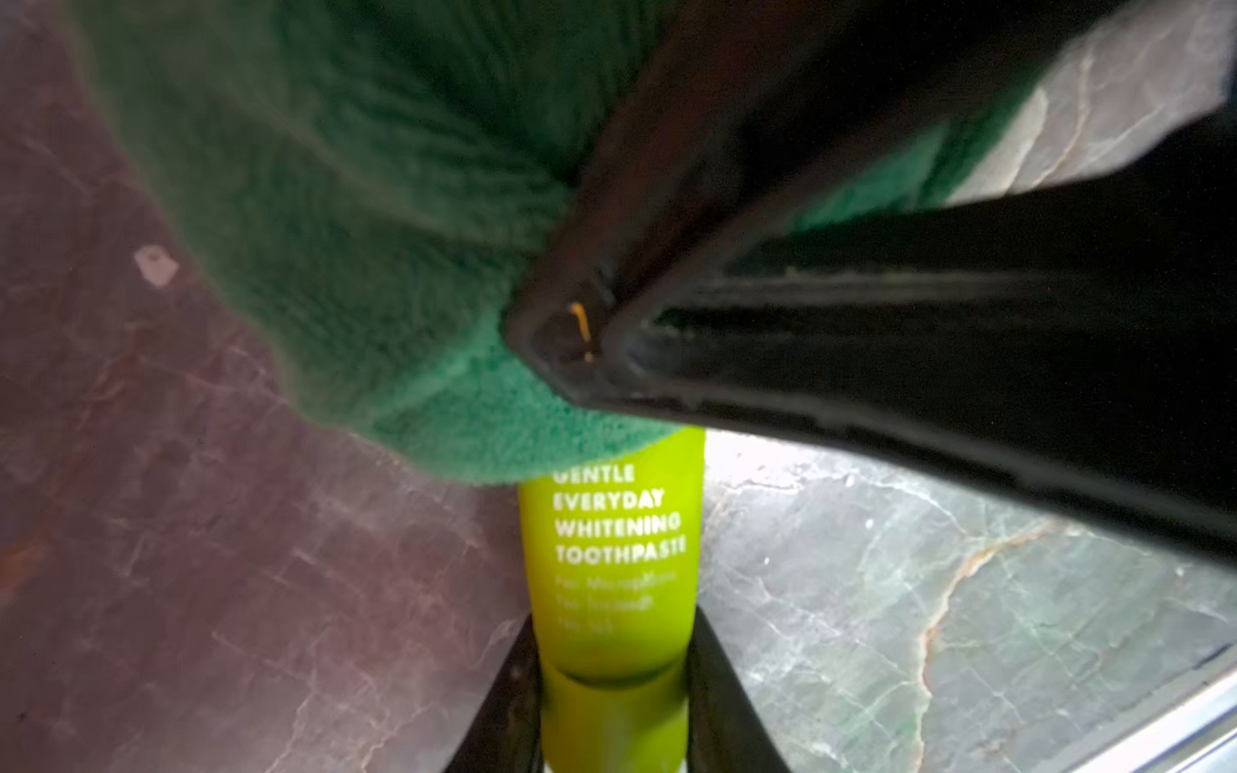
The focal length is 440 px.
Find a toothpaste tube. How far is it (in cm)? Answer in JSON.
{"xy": [613, 568], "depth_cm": 7.0}
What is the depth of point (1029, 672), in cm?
10.9
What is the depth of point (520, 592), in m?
0.097
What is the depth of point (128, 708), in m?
0.097
